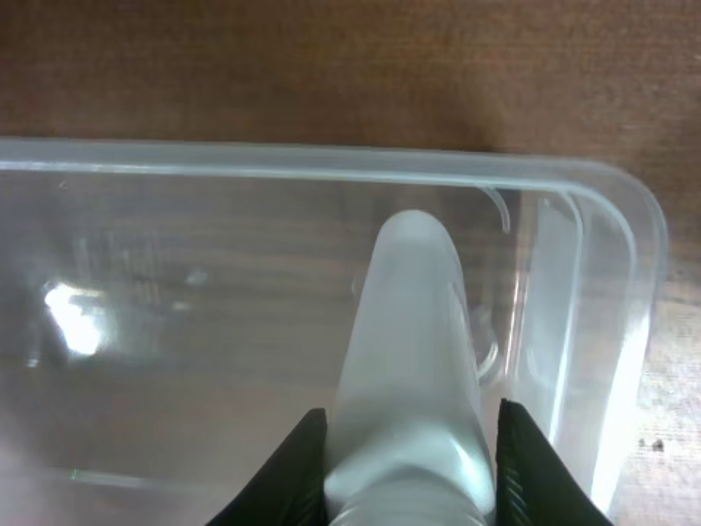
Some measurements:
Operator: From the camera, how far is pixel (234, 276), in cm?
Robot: about 23.1 cm
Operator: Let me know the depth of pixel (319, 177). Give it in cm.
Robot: about 20.7 cm
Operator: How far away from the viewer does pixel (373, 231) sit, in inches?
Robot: about 8.3 in
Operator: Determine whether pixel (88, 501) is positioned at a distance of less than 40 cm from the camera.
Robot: yes
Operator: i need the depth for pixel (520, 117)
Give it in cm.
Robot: about 18.6 cm
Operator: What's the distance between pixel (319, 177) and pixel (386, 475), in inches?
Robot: about 5.9 in
